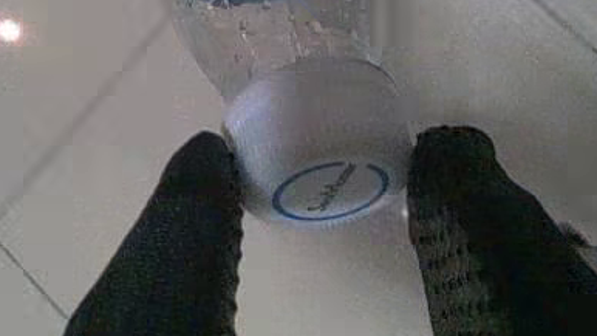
Prompt: i want the bottle @ x=299, y=85 where the white cap @ x=320, y=137 is. how far left/right, up/down and forward/back in camera terms? I need it in inches.
Response: 0.1 to the right, 0.3 down, 0.2 back

Prompt: Looking at this image, is the white cap @ x=320, y=137 narrow enough for a gripper whose fingers open to 3 inches? Write 1 for yes and 0 for no.
Response: 1

